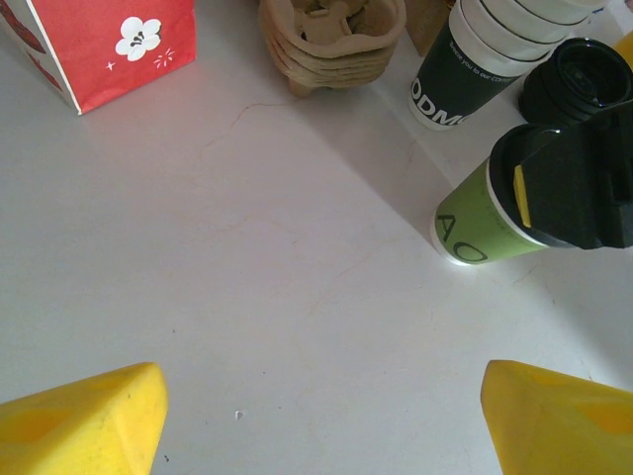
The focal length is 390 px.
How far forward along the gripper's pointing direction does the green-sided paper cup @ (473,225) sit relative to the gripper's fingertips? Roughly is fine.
18 centimetres from the fingertips.
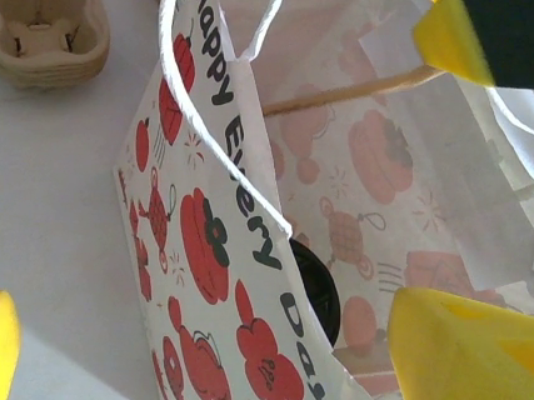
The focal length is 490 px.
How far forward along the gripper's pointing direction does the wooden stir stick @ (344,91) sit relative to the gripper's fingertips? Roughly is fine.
22 centimetres from the fingertips.
